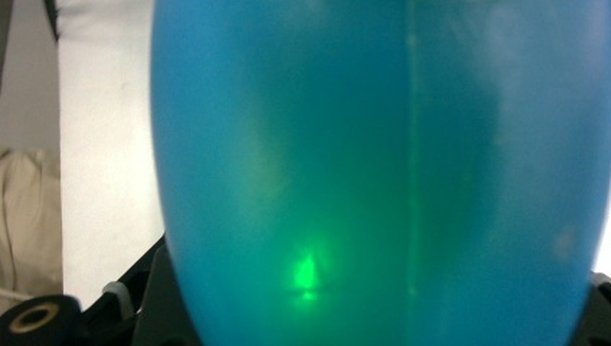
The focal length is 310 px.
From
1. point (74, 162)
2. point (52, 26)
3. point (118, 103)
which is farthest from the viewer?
point (52, 26)

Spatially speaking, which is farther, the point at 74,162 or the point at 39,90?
the point at 39,90

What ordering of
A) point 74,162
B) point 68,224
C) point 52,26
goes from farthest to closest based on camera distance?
point 52,26 > point 74,162 > point 68,224

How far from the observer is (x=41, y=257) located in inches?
14.50

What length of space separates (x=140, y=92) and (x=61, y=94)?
7.6 cm

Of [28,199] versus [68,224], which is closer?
[68,224]

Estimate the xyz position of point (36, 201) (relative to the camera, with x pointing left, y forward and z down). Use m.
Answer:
(0.321, 0.372, 0.034)

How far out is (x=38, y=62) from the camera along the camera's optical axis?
3.474 ft

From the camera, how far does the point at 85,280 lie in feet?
0.765

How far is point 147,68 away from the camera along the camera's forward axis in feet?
1.009

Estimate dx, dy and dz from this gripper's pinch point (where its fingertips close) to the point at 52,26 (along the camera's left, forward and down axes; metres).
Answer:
(0.275, 0.216, -0.161)

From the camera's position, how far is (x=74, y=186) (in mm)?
262

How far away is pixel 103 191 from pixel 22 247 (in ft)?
0.668

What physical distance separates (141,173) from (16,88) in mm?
1138

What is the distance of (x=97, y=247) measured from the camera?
0.242 m

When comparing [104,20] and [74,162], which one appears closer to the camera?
[74,162]

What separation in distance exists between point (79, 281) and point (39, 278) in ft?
0.682

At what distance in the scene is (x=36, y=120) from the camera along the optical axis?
0.978 metres

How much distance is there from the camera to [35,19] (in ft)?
3.685

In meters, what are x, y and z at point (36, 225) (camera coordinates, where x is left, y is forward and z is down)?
(0.317, 0.367, 0.063)

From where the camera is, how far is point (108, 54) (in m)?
0.315

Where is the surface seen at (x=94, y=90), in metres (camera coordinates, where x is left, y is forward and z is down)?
(0.202, 0.299, -0.079)

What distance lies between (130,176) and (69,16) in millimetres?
213

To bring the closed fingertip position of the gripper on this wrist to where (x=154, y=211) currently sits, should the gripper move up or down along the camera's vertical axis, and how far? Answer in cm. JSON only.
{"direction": "down", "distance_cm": 2.5}

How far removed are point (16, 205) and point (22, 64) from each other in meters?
1.008

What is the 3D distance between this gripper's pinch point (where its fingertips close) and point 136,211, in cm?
20.4
